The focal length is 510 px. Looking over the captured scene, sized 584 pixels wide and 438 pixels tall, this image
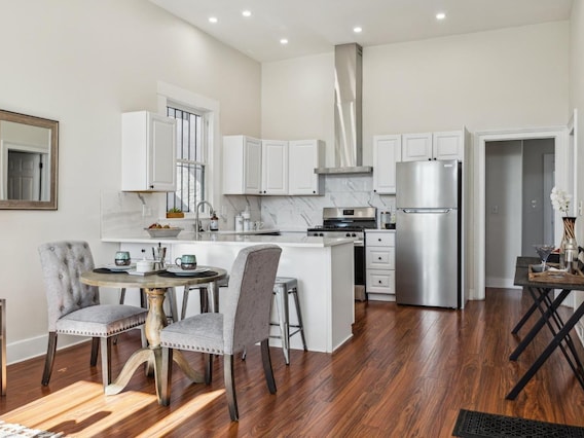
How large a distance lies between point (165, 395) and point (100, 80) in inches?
121

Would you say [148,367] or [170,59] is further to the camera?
[170,59]

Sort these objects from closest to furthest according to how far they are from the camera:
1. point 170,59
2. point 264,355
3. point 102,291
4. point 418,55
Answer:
point 264,355, point 102,291, point 170,59, point 418,55

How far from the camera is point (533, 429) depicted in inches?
103

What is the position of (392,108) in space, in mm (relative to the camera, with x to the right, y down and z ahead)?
(1347, -1484, 6876)

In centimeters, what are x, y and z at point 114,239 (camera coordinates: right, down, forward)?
(-163, 18, 476)

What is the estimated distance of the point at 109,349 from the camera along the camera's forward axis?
333cm

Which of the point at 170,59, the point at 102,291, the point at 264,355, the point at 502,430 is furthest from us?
the point at 170,59

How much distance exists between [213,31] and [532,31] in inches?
152

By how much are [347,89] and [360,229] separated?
1934 millimetres

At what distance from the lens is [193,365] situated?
3757 mm

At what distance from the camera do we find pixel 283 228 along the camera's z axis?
7.52m

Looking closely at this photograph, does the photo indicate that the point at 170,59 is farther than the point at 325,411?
Yes

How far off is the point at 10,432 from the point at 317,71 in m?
5.95

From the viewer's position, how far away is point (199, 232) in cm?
594

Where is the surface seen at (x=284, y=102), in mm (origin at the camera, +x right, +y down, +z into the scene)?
(-112, -1714, 7560)

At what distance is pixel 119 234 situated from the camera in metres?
4.96

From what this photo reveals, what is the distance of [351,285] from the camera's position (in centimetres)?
463

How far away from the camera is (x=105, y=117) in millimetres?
4821

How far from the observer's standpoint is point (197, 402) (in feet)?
9.93

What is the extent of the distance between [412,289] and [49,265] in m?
4.05

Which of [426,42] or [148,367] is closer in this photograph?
[148,367]

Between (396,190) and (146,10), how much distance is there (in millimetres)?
3389
